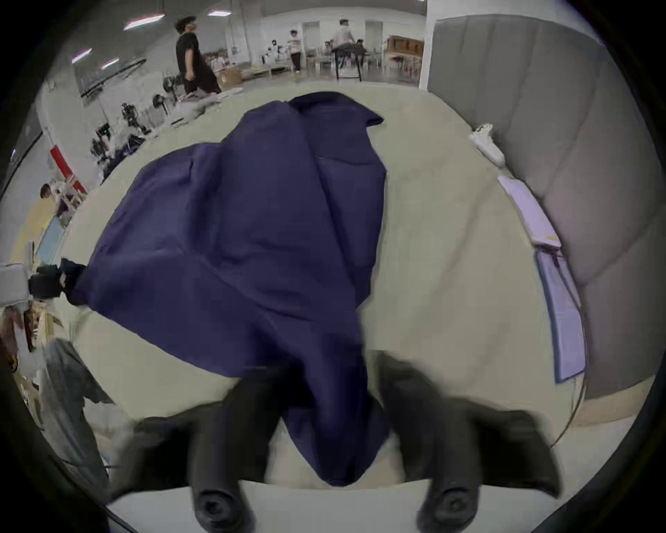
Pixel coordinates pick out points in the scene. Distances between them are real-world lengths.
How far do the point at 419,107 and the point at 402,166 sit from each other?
375 mm

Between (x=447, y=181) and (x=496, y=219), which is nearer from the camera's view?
(x=496, y=219)

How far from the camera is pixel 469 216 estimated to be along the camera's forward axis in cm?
19.5

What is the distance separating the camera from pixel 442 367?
12.6 centimetres

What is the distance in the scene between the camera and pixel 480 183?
8.95 inches

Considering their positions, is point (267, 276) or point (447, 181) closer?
point (267, 276)

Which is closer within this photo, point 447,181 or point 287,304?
point 287,304

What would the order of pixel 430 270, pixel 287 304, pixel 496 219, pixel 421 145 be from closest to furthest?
pixel 287 304, pixel 430 270, pixel 496 219, pixel 421 145

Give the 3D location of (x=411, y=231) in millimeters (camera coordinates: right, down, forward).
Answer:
(79, -36, 186)

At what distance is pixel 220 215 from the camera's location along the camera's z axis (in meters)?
0.160

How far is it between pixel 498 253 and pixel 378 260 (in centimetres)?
14.5

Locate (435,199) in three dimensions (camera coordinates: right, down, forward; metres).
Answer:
(0.123, -0.082, 0.207)

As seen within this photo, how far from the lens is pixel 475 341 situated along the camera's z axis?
5.20 inches

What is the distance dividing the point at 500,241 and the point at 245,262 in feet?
0.882

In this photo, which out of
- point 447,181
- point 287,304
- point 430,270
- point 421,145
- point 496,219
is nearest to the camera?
point 287,304

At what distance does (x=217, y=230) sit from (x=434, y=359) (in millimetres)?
211

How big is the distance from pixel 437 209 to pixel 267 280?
0.193m

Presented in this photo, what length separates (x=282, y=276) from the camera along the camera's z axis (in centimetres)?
13.6

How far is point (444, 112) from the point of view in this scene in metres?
0.392

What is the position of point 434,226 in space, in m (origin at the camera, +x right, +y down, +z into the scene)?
(0.107, -0.043, 0.188)

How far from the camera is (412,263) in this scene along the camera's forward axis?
170 mm

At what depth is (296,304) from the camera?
5.10 inches

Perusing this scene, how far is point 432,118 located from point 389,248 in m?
0.432
